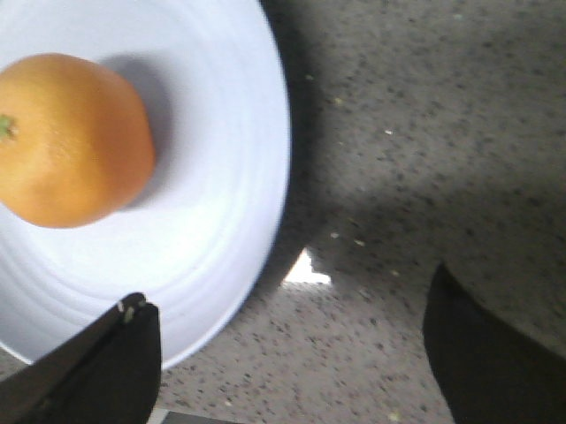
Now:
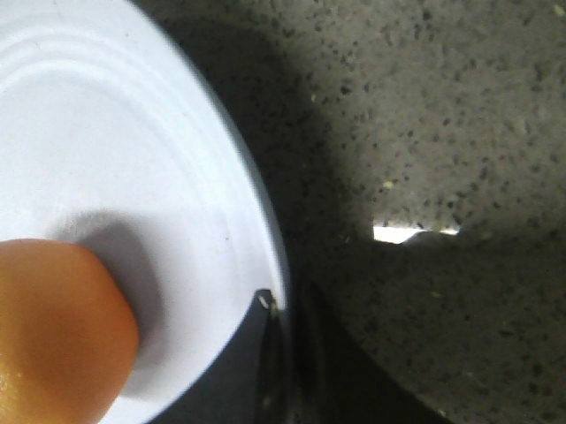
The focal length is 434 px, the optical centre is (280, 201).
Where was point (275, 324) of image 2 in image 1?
on the gripper
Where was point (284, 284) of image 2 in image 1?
moved
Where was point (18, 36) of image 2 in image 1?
out of view
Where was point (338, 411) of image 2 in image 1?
on the gripper
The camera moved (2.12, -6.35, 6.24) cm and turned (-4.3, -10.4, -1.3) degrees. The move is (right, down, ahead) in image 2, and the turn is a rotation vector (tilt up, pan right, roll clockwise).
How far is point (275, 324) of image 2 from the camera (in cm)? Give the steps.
In image 1: it moves with the camera, so can't triangulate
Estimated depth ~ 9.2 cm
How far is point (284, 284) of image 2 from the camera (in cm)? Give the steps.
In image 1: it moved, so can't triangulate
Estimated depth ~ 10.3 cm
